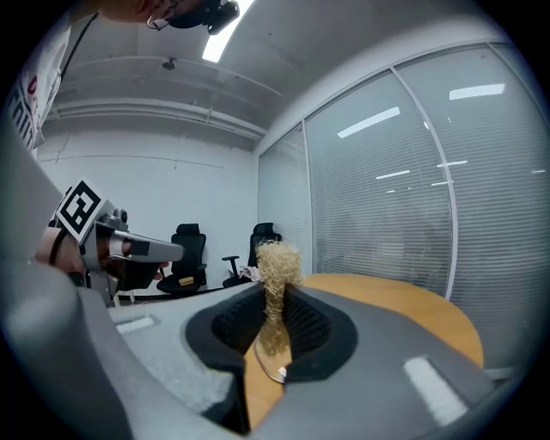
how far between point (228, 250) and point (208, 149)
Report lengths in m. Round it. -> Approximately 1.8 meters
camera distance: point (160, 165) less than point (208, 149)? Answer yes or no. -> Yes
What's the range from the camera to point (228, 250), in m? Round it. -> Approximately 2.0 meters
